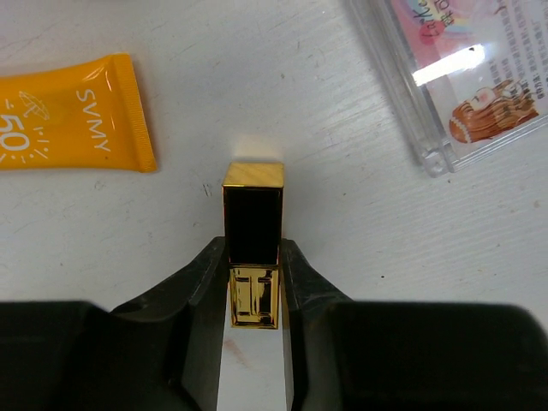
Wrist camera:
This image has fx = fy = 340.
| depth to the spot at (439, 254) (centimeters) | 16.0 |
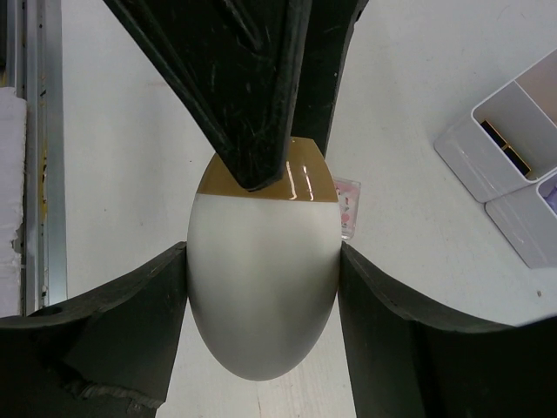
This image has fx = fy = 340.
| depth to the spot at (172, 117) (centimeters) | 36.8 |
